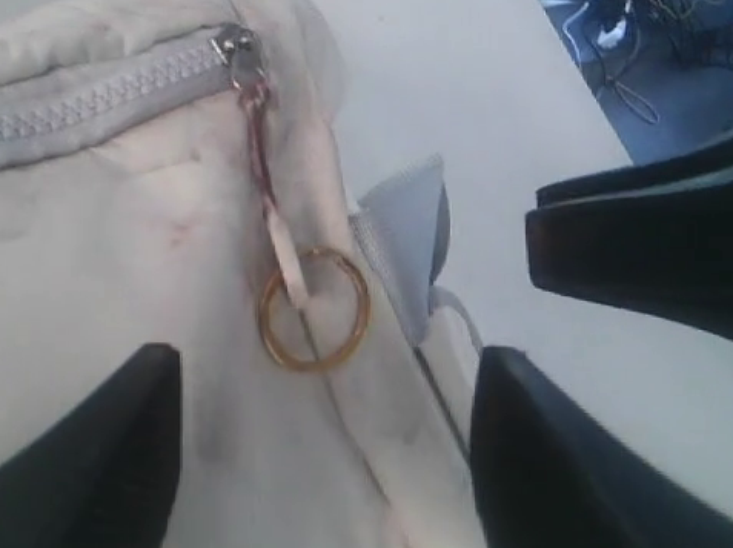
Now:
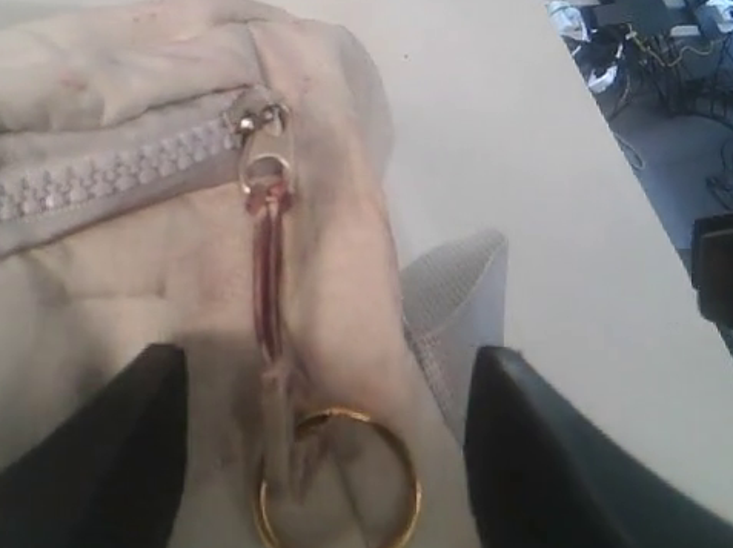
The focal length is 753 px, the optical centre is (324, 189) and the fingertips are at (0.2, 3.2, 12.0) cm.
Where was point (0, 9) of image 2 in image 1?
out of view
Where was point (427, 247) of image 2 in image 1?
[388, 175]
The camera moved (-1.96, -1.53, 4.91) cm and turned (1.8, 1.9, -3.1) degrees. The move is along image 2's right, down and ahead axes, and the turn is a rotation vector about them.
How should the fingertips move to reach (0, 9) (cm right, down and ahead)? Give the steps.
Same point in image 1: out of view, so can't triangulate
Depth ≈ 26.0 cm
Right of the camera ≈ -11.0 cm
Down from the camera ≈ -6.2 cm
Offset = (right, down, depth) - fingertips = (-11.0, -6.2, 26.0) - (0.2, 3.2, 12.0) = (-11.2, -9.4, 14.0) cm
Between the fingers? no
